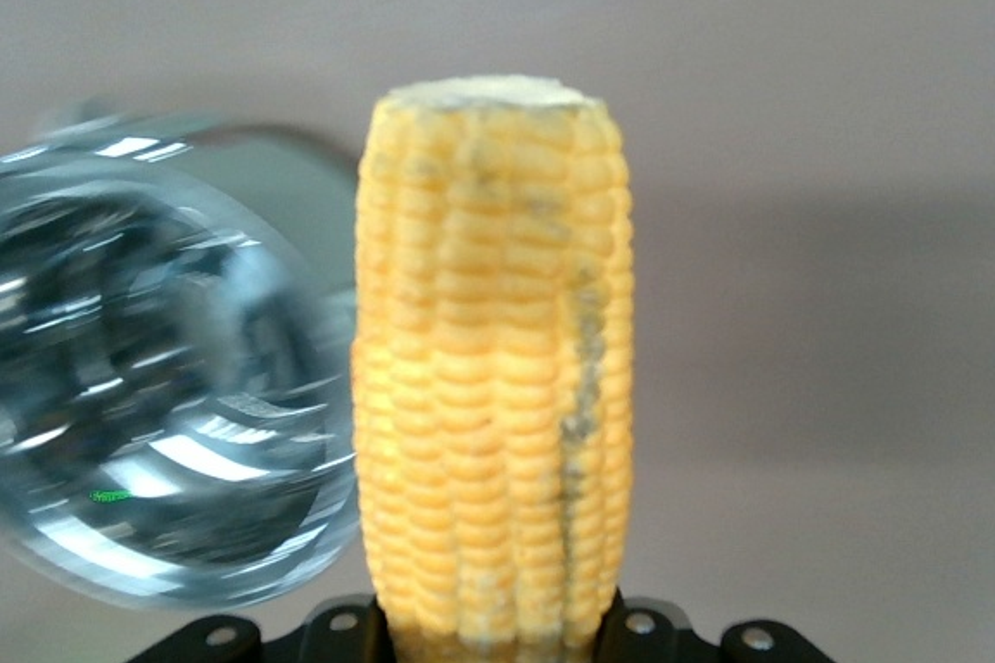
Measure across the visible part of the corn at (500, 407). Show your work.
Actual size ≈ 4.5 cm
Endpoints: (354, 406), (629, 408)
Size in pixels = √((629 − 354)² + (408 − 406)²) = 275 px
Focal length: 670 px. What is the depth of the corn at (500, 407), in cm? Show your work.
Distance = focal length × actual size ÷ size in pixels = 670 × 4.5 ÷ 275 = 11.0 cm
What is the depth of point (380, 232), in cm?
10.0
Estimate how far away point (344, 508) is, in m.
0.379
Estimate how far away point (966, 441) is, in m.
0.412
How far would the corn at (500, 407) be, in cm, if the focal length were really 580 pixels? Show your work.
Distance = focal length × actual size ÷ size in pixels = 580 × 4.5 ÷ 275 = 9.5 cm
